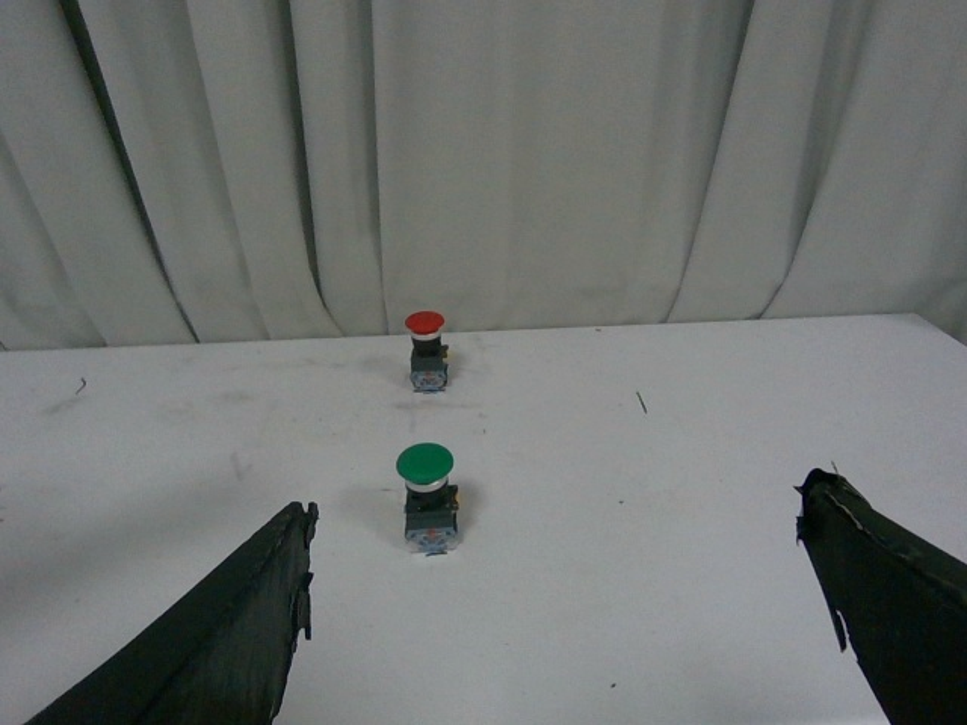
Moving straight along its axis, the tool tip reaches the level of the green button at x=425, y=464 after 254mm.
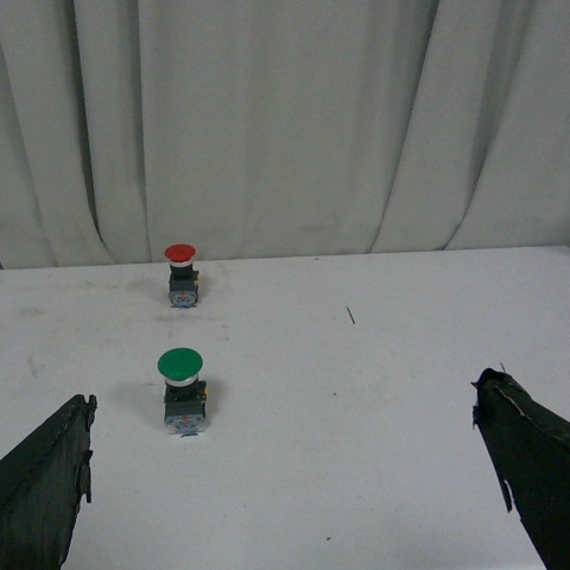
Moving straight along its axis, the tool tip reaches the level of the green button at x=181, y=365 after 253mm.
